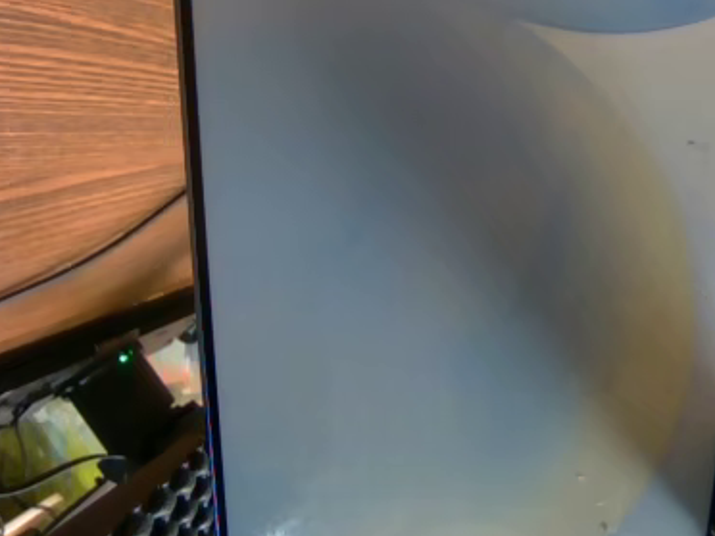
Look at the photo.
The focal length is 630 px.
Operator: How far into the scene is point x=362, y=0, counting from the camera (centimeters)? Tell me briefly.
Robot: The depth of point x=362, y=0 is 7.3 cm.
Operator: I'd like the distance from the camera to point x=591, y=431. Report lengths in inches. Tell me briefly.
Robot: From where the picture was taken, point x=591, y=431 is about 3.2 in away.
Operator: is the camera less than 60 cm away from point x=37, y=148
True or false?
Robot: True.
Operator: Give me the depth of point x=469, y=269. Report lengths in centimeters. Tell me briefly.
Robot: Point x=469, y=269 has a depth from the camera of 7.9 cm.
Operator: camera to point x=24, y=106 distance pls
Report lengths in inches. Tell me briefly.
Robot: The z-distance from the camera to point x=24, y=106 is 9.9 in.
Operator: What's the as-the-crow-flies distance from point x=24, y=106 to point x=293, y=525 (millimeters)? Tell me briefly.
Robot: The straight-line distance between point x=24, y=106 and point x=293, y=525 is 219 mm.
